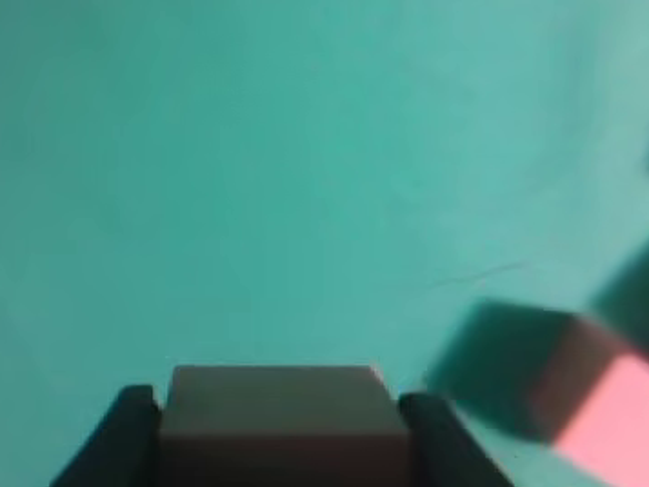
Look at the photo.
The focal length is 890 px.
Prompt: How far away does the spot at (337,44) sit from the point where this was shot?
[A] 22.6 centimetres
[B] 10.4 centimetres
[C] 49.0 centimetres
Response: [A]

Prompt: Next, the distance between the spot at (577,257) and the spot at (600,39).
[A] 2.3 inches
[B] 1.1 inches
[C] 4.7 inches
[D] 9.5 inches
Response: [A]

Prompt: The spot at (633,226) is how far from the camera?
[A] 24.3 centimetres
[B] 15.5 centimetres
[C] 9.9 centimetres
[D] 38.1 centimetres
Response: [A]

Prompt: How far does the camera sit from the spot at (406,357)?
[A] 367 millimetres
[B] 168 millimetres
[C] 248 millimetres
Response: [C]

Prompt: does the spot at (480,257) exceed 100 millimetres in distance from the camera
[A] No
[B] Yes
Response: [B]

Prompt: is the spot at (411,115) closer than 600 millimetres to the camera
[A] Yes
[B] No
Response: [A]

